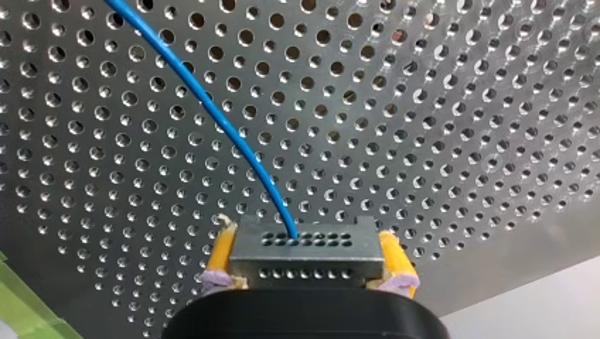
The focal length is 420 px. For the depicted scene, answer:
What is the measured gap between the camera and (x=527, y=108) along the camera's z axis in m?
0.283

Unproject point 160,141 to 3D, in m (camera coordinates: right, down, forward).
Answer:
(-0.090, -0.025, 0.273)

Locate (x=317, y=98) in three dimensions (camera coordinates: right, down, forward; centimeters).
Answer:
(1.0, -5.2, 26.7)

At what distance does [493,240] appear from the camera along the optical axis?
0.333m

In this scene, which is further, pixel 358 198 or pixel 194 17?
pixel 358 198

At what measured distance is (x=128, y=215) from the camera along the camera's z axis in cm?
29.8

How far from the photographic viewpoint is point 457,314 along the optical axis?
372 mm

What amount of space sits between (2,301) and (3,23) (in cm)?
21.5

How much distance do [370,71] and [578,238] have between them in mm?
223

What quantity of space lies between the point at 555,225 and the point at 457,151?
4.27 inches

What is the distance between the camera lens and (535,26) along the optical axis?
0.836ft

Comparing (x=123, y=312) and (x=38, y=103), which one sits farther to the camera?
(x=123, y=312)

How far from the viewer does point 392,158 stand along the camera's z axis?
292mm

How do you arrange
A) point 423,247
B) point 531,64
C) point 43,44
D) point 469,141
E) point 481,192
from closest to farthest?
1. point 43,44
2. point 531,64
3. point 469,141
4. point 481,192
5. point 423,247

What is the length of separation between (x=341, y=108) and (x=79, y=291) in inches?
9.58

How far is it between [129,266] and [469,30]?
0.927ft

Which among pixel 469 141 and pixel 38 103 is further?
pixel 469 141

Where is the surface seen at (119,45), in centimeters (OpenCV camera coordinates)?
(-10.4, -7.7, 24.3)

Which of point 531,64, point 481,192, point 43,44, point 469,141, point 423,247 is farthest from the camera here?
point 423,247

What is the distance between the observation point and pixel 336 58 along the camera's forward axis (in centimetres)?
25.6

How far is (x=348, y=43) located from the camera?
25.5 cm

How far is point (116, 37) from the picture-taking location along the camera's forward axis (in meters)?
0.241

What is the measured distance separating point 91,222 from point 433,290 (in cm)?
27.1
